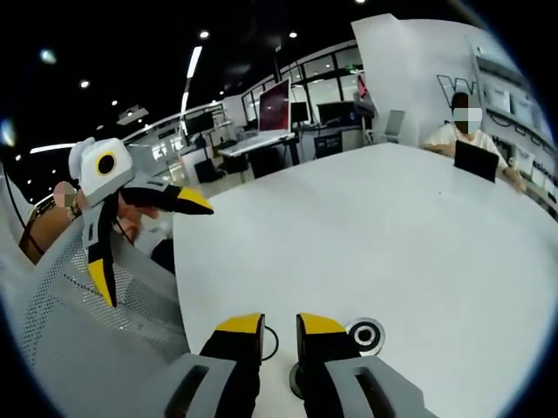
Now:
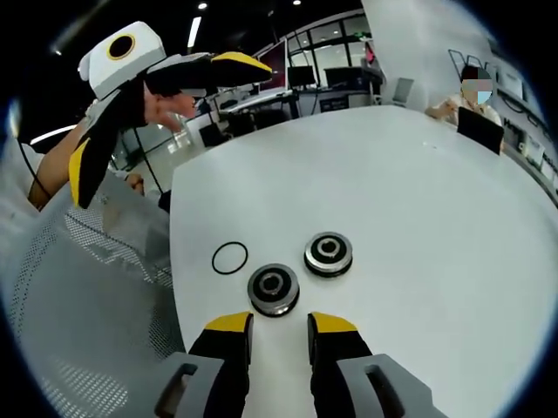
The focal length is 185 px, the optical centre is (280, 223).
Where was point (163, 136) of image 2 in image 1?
[158, 167]
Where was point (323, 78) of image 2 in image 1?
[316, 114]
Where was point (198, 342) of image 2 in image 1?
on the gripper
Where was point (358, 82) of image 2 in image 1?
[351, 117]
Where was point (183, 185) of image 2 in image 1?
[184, 239]
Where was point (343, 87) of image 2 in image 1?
[336, 123]
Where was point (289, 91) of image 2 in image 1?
[292, 133]
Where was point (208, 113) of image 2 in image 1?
[204, 148]
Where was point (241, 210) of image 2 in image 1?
[255, 281]
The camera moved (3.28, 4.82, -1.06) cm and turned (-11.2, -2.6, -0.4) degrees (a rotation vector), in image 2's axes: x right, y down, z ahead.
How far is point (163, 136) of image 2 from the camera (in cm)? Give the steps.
Same point in image 1: (158, 167)
Lens distortion: too large to triangulate
Depth: about 354.7 cm
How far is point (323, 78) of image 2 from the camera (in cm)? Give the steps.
Same point in image 1: (316, 114)
Lens distortion: too large to triangulate
Depth: about 269.7 cm
